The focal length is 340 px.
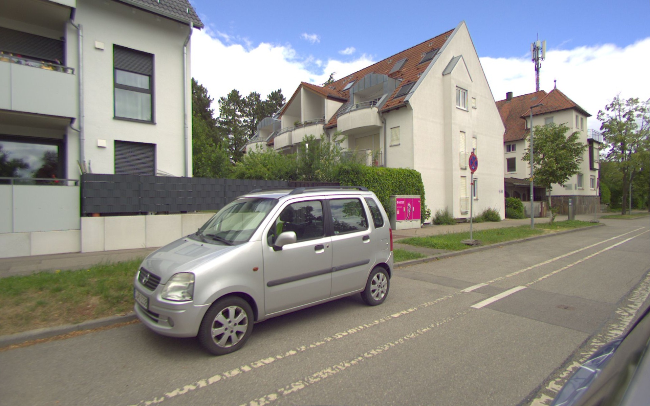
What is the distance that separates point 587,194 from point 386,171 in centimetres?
3286

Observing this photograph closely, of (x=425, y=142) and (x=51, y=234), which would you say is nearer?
(x=51, y=234)

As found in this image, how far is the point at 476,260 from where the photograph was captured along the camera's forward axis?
851 cm

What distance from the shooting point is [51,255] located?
798 centimetres

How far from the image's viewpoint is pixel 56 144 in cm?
999

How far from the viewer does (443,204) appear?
2002cm

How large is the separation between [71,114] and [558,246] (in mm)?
14887

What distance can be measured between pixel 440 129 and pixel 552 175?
6610 mm

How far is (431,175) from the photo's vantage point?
19262 mm

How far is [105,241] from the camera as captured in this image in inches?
353

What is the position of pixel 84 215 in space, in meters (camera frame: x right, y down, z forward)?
(-6.18, 0.41, 8.78)

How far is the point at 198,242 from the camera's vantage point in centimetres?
377

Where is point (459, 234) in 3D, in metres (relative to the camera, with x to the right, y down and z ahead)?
(5.13, 1.26, 12.41)

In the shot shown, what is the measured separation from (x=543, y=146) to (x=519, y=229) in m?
7.44

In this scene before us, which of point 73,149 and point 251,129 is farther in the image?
point 251,129

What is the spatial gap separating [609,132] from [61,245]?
145 feet

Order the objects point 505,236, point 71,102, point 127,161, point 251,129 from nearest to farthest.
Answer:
point 71,102 < point 127,161 < point 505,236 < point 251,129

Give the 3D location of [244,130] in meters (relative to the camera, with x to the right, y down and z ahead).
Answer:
(-11.77, -10.35, 52.20)

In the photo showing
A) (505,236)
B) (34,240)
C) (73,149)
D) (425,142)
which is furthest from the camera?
(425,142)

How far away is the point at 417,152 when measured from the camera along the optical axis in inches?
725

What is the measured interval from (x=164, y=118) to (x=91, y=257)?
5048mm

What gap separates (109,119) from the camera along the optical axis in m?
10.1

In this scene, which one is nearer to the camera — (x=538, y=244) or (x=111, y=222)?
(x=111, y=222)
